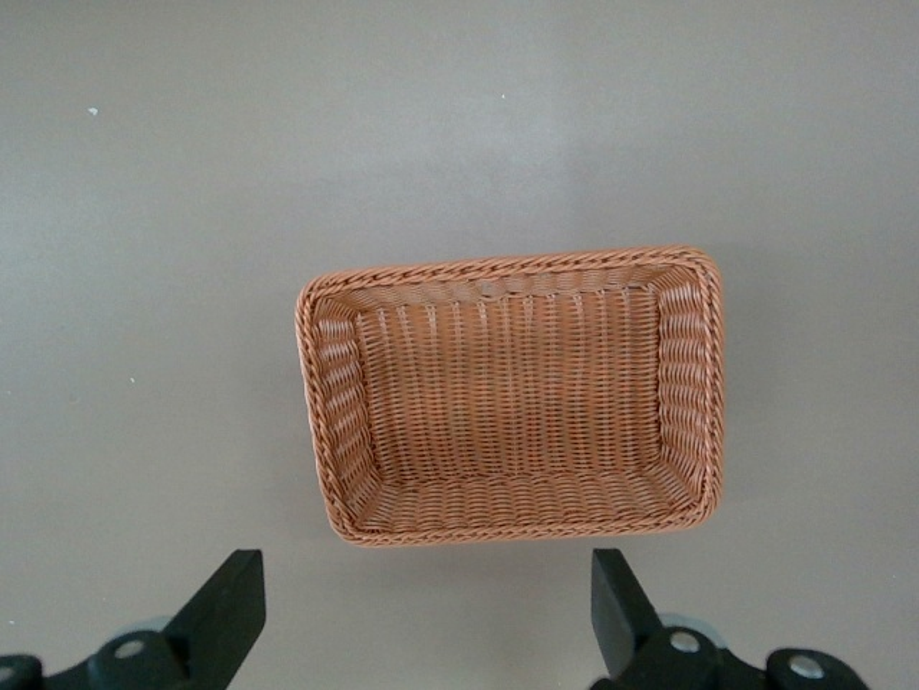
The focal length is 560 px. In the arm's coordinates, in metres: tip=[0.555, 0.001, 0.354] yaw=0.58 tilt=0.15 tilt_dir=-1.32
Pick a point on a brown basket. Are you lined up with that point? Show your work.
Brown basket: pixel (514, 396)
Going straight down, the gripper lands at: (471, 331)
Offset right in the picture: about 0.038 m
Offset up in the picture: about -0.060 m
Picture right, in the arm's axes = (cos(yaw), sin(yaw)) = (cos(0.58), sin(0.58)) = (0.836, 0.548)
Picture up, in the arm's axes = (-sin(yaw), cos(yaw)) = (-0.548, 0.836)
Move = offset right * picture right + offset up * picture up = 0.038 * (0.836, 0.548) + (-0.060) * (-0.548, 0.836) = (0.065, -0.029) m
Goal = tip + move = (0.555, 0.001) + (0.065, -0.029) = (0.620, -0.028) m
Length of the move = sqrt(0.065^2 + (-0.029)^2) = 0.071 m
Lined up (within 0.02 m)? 0.071 >= 0.02, so no
